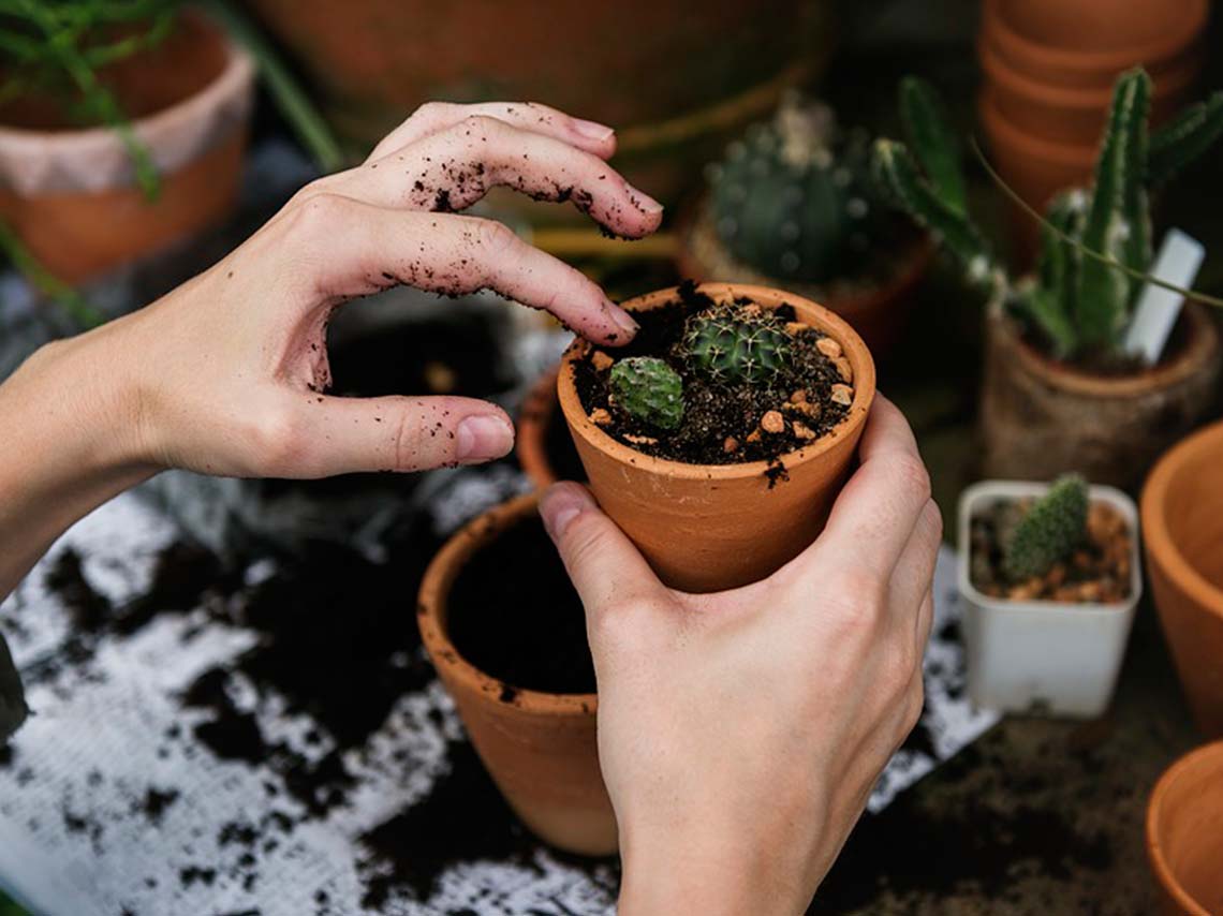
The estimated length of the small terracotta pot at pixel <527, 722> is 4.1 inches.
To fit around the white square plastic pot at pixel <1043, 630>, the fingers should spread 2.3 inches.
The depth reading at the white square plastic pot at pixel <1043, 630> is 24.9 inches.
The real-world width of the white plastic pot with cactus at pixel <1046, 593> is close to 2.4 inches.
